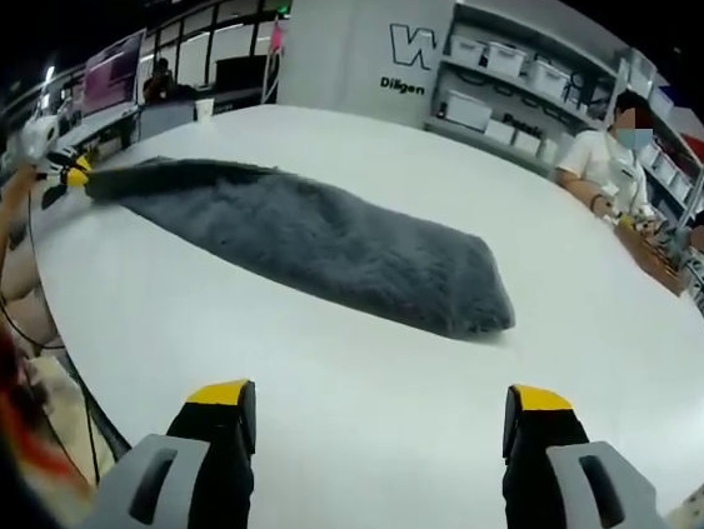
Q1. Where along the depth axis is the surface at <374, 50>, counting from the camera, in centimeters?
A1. 202.8 centimeters.

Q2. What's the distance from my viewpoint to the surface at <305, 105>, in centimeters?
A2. 249.4 centimeters.

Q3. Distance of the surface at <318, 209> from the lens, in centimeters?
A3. 31.4 centimeters.

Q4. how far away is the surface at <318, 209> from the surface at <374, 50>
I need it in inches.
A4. 107.2 inches.

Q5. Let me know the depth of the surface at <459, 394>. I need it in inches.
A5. 6.7 inches.

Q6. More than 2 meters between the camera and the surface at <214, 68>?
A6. Yep.

